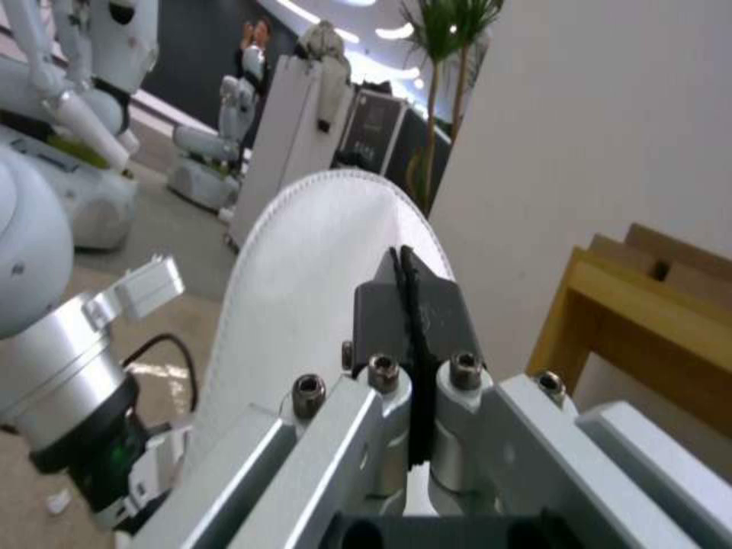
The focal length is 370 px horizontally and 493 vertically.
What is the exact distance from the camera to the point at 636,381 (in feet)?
4.533

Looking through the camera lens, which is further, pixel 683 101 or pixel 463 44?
pixel 463 44

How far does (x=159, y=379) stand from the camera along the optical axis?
42.31 inches

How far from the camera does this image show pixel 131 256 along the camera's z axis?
170.2cm

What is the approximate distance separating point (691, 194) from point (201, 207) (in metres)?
3.101

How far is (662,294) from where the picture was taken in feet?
3.267

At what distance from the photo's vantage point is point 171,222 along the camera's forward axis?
7.929 ft

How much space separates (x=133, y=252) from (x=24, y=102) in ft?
1.864

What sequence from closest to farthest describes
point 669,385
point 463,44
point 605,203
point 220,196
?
point 669,385 < point 605,203 < point 463,44 < point 220,196

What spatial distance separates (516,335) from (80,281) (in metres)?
1.806

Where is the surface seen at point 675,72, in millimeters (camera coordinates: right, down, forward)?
(1240, -608, 1486)

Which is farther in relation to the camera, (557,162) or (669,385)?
(557,162)

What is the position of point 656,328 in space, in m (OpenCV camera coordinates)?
(0.779, 0.107, 0.995)

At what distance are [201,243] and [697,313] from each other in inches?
92.79

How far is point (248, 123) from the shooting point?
10.439 ft

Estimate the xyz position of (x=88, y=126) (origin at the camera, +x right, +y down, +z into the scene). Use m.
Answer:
(-1.070, -0.429, 1.427)

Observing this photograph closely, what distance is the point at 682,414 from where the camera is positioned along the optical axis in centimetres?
128.5

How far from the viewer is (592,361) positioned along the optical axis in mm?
1492

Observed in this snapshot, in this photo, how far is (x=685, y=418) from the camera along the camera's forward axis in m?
1.279

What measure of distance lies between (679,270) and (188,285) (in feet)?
6.001

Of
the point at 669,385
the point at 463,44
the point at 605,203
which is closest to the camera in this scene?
the point at 669,385

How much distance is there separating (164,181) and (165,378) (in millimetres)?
2620

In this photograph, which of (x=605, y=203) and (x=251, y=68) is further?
(x=251, y=68)
